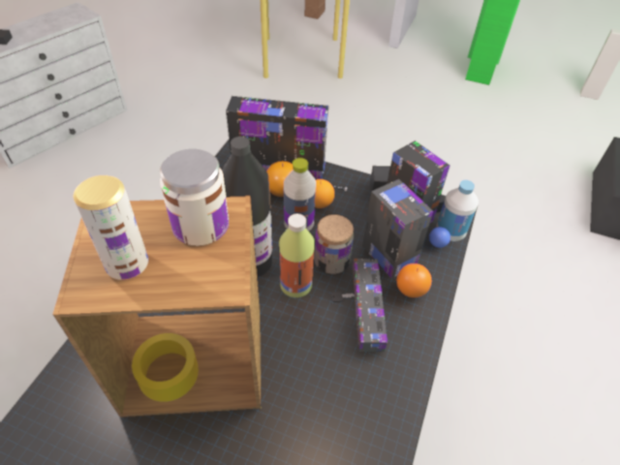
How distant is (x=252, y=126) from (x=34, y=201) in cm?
128.2

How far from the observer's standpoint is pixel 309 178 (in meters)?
1.022

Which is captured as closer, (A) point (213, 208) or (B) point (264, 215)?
(A) point (213, 208)

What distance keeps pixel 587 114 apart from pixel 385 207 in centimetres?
201.0

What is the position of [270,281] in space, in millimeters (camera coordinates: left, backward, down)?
(79, -1027, 98)

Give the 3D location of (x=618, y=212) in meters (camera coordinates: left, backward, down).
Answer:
(-1.121, -1.859, -0.072)

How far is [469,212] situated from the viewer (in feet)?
3.432

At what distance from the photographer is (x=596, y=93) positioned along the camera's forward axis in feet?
8.323

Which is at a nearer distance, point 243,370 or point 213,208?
point 213,208

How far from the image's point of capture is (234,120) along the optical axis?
112.5 cm

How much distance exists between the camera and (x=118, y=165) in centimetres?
214.0

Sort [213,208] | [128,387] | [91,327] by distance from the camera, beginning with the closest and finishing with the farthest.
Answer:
1. [213,208]
2. [91,327]
3. [128,387]

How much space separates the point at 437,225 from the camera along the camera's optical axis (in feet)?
3.691

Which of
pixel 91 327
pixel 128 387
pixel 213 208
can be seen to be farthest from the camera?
pixel 128 387

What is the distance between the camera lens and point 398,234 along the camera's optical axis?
94.9 centimetres

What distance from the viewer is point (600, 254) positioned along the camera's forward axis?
1899 mm

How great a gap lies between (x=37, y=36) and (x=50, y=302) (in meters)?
1.015

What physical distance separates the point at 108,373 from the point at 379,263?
21.75 inches

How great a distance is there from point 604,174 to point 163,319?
181.6 cm

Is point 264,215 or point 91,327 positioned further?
point 264,215

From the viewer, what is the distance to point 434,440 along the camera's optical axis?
143.4 cm

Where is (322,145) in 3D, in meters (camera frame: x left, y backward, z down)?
(-0.027, -1.146, -0.194)

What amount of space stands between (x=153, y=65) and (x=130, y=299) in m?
2.314
